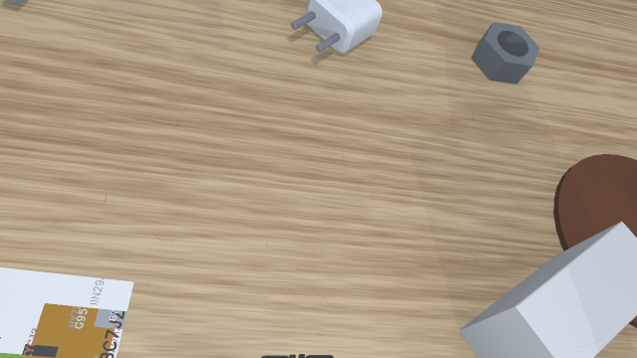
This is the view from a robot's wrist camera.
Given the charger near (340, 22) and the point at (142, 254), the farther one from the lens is the charger near (340, 22).
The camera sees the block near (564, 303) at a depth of 7 inches.
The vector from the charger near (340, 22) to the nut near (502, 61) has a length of 4 inches.
